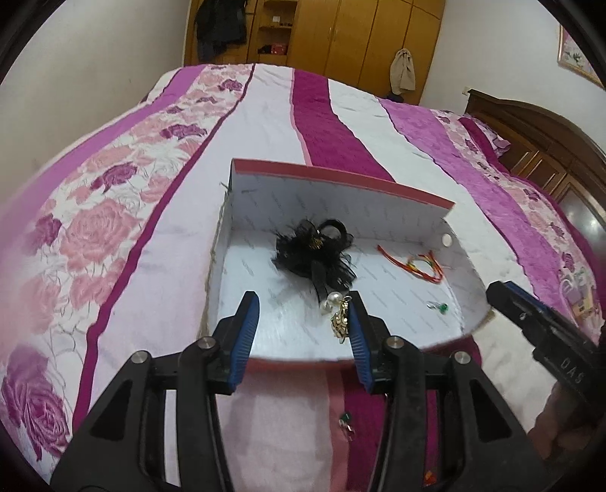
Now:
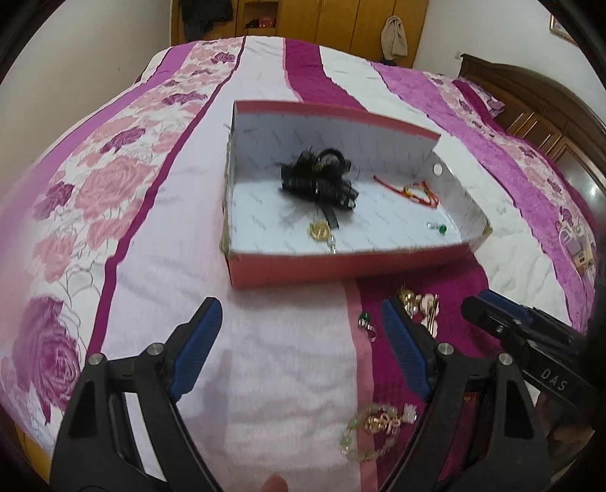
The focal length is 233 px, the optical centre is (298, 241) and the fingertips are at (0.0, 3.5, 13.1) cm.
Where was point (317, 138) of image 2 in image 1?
[321, 204]
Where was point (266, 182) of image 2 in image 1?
[261, 248]
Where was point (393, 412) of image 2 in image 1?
out of view
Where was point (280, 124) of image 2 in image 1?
[281, 187]
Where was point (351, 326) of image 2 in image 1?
[330, 426]
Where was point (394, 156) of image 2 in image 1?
[402, 223]
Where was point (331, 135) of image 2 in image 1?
[336, 201]
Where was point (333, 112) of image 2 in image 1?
[340, 178]
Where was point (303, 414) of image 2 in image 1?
out of view
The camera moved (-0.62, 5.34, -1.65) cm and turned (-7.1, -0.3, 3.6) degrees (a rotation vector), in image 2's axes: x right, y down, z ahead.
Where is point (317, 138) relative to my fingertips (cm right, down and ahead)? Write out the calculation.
Same point in image 1: (321, 204)
Lens distortion: too large to triangulate
Estimated depth ~ 25.2 cm
Right of the camera ~ 2.2 cm
Down from the camera ~ -11.9 cm
Offset = (right, down, depth) - fingertips = (2.2, -11.9, 25.2) - (0.0, 3.5, 13.1) = (2.2, -15.4, 12.1) cm
Between the fingers? no
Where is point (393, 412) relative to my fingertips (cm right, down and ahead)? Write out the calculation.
Same point in image 1: out of view, so can't triangulate
Estimated depth ~ 12.2 cm
Right of the camera ~ 6.7 cm
Down from the camera ~ 12.2 cm
Offset = (right, down, depth) - fingertips = (6.7, 12.2, 12.2) - (0.0, 3.5, 13.1) = (6.7, 8.7, -0.9) cm
Between the fingers? no
